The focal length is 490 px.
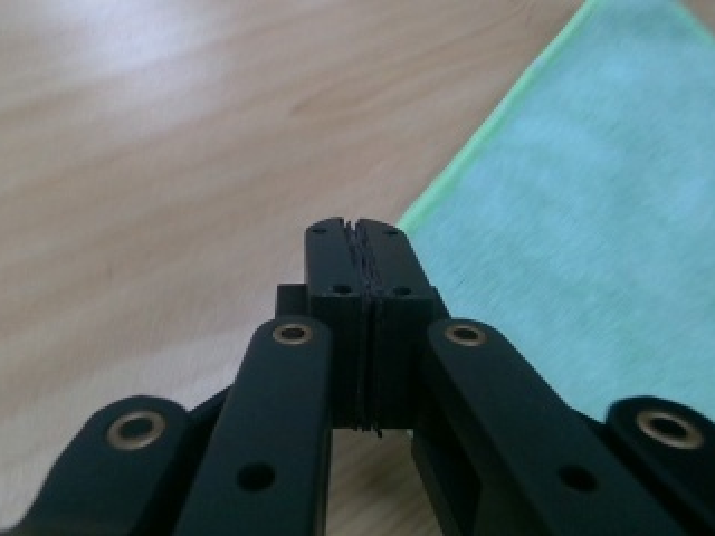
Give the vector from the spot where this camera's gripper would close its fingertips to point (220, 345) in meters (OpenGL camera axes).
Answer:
(-0.032, -0.025, -0.016)

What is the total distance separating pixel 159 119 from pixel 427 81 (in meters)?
0.10

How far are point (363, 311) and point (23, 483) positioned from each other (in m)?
0.09

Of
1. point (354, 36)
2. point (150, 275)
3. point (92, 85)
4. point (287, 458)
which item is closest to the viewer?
point (287, 458)

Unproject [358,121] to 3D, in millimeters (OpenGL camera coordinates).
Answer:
(0, 51, -170)

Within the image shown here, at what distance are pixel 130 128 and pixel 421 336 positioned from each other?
0.396 feet

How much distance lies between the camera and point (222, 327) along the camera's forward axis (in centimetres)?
12.6

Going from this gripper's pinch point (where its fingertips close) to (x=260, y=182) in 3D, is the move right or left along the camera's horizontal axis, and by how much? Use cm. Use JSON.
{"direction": "left", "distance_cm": 2.7}

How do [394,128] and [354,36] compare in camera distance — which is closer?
[394,128]

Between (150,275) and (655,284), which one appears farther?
(655,284)

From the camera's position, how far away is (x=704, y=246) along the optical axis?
17.0cm

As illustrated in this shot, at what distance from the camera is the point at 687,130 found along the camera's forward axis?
0.20 meters

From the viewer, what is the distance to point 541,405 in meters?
0.07

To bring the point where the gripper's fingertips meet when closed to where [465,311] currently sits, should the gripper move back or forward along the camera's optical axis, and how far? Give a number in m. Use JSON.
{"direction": "forward", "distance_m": 0.032}

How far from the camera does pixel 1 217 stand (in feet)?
0.42

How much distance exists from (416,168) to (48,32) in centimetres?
14.1

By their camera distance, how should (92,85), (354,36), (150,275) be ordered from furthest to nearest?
(354,36)
(92,85)
(150,275)

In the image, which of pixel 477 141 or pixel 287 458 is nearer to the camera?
pixel 287 458

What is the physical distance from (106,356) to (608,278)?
14.7cm

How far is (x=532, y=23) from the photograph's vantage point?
0.711 feet

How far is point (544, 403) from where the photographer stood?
0.07 m

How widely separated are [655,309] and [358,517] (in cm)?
10.9

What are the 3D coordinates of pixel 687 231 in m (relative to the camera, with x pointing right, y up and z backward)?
(0.111, 0.012, -0.172)

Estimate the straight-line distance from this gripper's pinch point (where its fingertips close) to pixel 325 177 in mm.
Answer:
54

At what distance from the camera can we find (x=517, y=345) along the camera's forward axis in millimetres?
139

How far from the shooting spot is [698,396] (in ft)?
0.47

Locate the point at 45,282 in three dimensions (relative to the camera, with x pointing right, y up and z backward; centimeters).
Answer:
(-8.3, -0.4, -12.2)
